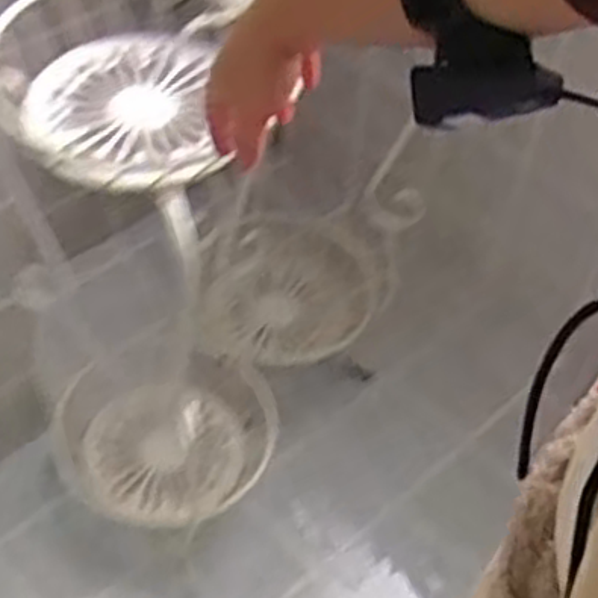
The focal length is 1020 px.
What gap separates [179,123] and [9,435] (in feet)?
2.176

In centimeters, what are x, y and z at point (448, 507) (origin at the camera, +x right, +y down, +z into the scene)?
(20.5, 28.7, 142.4)

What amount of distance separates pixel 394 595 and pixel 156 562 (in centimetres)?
31.4

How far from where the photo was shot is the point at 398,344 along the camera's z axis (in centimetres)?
164.4

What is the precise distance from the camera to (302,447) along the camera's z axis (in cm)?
145.5

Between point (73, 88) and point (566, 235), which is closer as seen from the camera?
point (73, 88)

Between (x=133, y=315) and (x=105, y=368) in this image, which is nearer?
(x=105, y=368)

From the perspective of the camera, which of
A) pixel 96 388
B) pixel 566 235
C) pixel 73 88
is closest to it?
pixel 73 88

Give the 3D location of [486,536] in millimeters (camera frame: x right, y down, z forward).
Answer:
(250, 318, 1390)

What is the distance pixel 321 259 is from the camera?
1.623 m

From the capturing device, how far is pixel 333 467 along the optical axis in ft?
4.798

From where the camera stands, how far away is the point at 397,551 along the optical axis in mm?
1383

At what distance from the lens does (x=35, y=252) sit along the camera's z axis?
4.050 feet

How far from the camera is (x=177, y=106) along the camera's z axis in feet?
3.095

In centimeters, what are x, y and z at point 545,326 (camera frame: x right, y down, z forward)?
(38.3, 4.2, 161.9)

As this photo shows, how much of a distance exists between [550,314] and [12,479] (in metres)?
0.857

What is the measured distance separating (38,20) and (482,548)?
35.03 inches

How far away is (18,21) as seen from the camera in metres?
0.922

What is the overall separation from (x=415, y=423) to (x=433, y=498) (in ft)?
0.399

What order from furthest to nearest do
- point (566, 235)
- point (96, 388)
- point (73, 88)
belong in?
point (566, 235) > point (96, 388) > point (73, 88)

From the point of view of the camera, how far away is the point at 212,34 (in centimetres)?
102.8

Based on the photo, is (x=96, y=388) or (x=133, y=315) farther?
(x=133, y=315)

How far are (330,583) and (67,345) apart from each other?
0.567 metres
